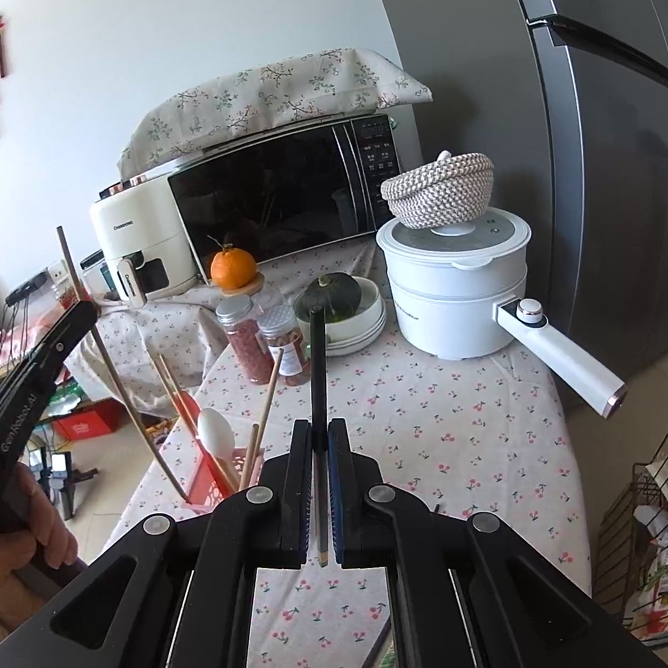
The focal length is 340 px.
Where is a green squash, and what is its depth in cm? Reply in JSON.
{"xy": [335, 291], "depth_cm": 54.2}
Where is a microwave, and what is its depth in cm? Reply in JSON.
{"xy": [275, 193], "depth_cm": 59.6}
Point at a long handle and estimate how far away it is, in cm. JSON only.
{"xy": [601, 389], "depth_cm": 25.2}
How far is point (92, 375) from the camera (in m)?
0.74
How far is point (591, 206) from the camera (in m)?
0.35
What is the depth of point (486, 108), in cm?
46.2
